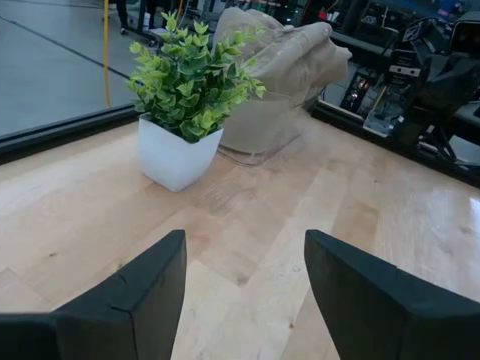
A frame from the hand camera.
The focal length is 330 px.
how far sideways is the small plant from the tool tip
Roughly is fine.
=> Left by 3 centimetres.
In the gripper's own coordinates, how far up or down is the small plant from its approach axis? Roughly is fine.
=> Up by 4 centimetres.
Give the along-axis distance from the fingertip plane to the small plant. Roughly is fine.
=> 19 centimetres.
